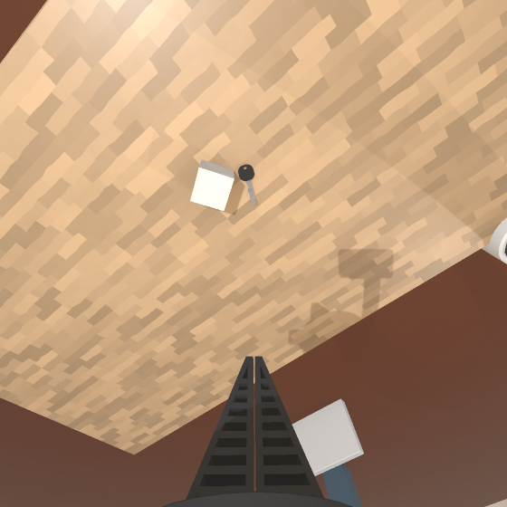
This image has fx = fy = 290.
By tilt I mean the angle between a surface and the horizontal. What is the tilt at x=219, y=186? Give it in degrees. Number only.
0

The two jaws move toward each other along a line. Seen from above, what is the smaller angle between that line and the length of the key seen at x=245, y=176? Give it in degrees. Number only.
77

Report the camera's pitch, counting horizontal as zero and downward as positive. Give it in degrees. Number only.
60

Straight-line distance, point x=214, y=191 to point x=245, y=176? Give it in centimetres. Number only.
5

